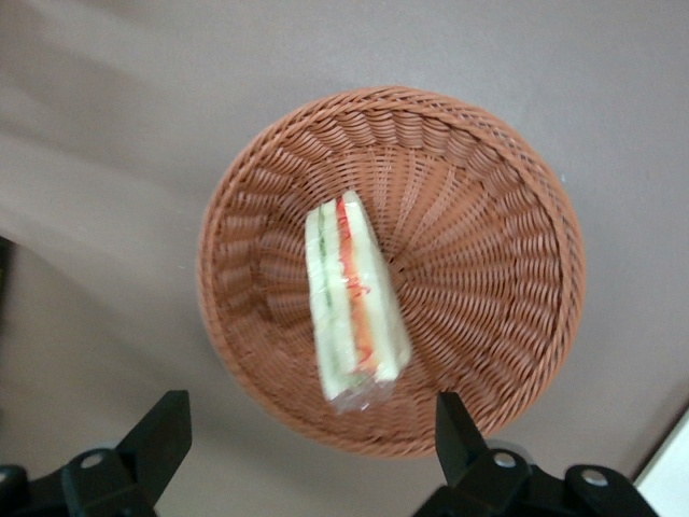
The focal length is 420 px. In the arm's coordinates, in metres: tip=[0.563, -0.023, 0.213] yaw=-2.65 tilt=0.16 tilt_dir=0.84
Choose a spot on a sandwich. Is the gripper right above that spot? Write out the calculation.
Sandwich: at (351, 302)
Where the gripper would land: (353, 306)
Gap right in the picture ≈ -0.001 m
Gap up in the picture ≈ 0.002 m
Picture right, in the arm's axes = (cos(yaw), sin(yaw)) = (cos(-2.65), sin(-2.65)) = (-0.882, -0.472)
Picture up, in the arm's axes = (-sin(yaw), cos(yaw)) = (0.472, -0.882)
Move = gap right * picture right + gap up * picture up = -0.001 * (-0.882, -0.472) + 0.002 * (0.472, -0.882) = (0.002, -0.001) m
New position = tip + move = (0.563, -0.023) + (0.002, -0.001) = (0.565, -0.024) m
Length of the move = sqrt(0.002^2 + (-0.001)^2) = 0.002 m
Lined up (within 0.02 m)? 0.002 < 0.02, so yes
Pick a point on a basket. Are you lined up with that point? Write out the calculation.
Basket: at (484, 270)
Where the gripper would land: (353, 306)
Gap right in the picture ≈ 0.098 m
Gap up in the picture ≈ 0.005 m
Picture right, in the arm's axes = (cos(yaw), sin(yaw)) = (cos(-2.65), sin(-2.65)) = (-0.882, -0.472)
Picture up, in the arm's axes = (-sin(yaw), cos(yaw)) = (0.472, -0.882)
Move = gap right * picture right + gap up * picture up = 0.098 * (-0.882, -0.472) + 0.005 * (0.472, -0.882) = (-0.084, -0.051) m
New position = tip + move = (0.563, -0.023) + (-0.084, -0.051) = (0.479, -0.074) m
Length of the move = sqrt((-0.084)^2 + (-0.051)^2) = 0.098 m
Lined up (within 0.02 m)? 0.098 >= 0.02, so no
